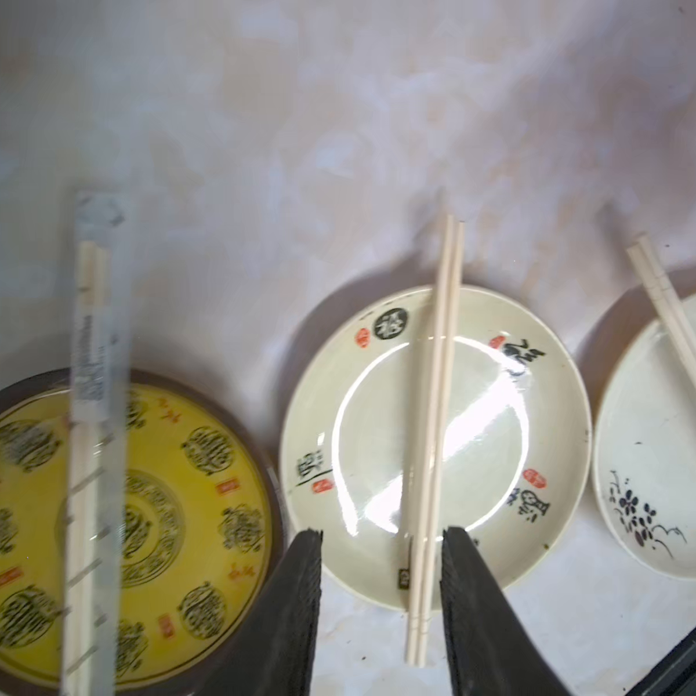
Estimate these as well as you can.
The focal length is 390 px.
- L/R offset to the yellow plate at pixel (213,519): 7.9 centimeters left.
- side offset the oval plate at pixel (682,470): 17.4 centimeters right.
